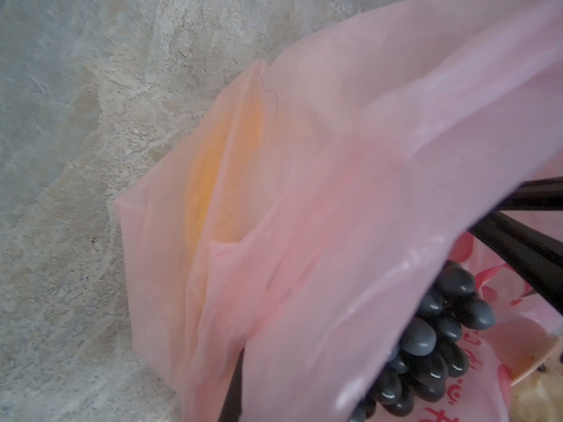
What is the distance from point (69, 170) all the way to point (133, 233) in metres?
0.047

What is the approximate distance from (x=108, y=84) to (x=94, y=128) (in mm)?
28

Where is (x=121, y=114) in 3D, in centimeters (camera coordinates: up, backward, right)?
(5.5, -13.5, -9.7)

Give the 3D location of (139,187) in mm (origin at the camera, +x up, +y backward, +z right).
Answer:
(13, -130, -84)

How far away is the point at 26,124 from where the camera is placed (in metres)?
0.112

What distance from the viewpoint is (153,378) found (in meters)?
0.119

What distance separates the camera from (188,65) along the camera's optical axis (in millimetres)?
160

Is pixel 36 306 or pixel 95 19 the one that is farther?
pixel 95 19

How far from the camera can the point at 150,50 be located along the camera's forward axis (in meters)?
0.150

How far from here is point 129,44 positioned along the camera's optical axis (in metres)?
0.144

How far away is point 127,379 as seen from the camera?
0.113 m

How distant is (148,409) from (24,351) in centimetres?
6.7

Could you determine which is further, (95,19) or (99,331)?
(95,19)

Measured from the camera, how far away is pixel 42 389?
0.097m

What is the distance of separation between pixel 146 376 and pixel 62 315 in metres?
0.053

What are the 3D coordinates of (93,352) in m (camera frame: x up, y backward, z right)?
(-0.069, -0.109, -0.097)

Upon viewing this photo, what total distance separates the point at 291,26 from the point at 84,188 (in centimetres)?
19.7

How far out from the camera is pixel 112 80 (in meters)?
0.136

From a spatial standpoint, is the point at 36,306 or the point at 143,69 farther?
the point at 143,69

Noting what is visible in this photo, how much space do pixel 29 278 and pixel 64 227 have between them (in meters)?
0.028

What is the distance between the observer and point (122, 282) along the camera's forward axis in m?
0.120
